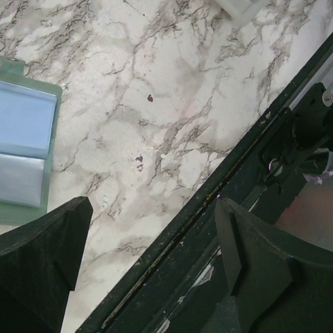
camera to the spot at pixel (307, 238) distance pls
Roughly 49.7 cm.
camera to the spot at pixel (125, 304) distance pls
Roughly 35.0 cm.
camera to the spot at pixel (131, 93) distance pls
Roughly 34.1 cm.
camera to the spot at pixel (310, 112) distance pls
Roughly 43.9 cm.
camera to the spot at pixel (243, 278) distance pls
Roughly 10.1 cm.
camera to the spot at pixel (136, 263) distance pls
Roughly 35.2 cm.
